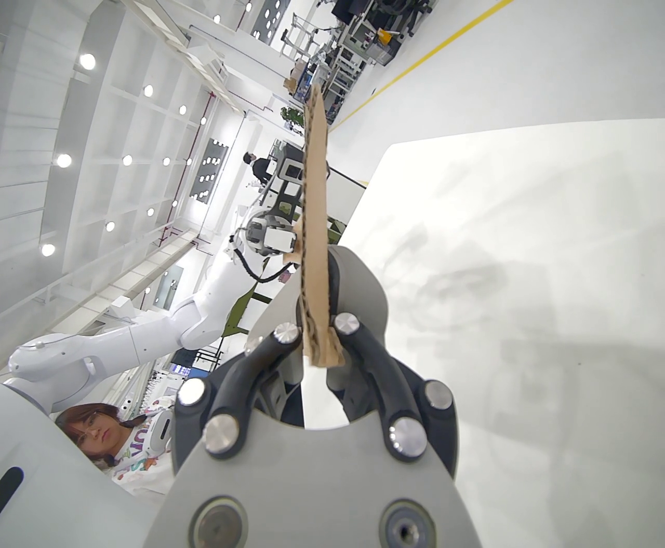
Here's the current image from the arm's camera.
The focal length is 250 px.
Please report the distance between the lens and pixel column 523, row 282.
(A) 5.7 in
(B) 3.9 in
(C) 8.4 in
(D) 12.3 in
C
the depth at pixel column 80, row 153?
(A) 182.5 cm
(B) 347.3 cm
B
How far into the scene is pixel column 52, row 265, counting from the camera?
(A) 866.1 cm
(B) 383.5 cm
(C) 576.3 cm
B
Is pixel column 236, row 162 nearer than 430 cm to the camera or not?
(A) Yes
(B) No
B
